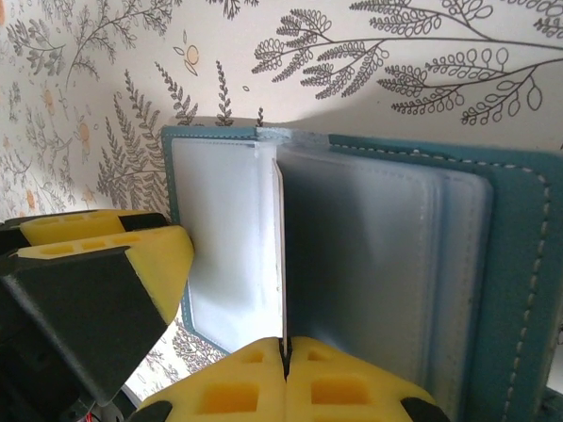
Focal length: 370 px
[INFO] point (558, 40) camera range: 74 mm.
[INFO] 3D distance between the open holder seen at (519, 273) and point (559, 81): 41 mm.
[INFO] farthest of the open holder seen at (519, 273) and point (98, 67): Point (98, 67).
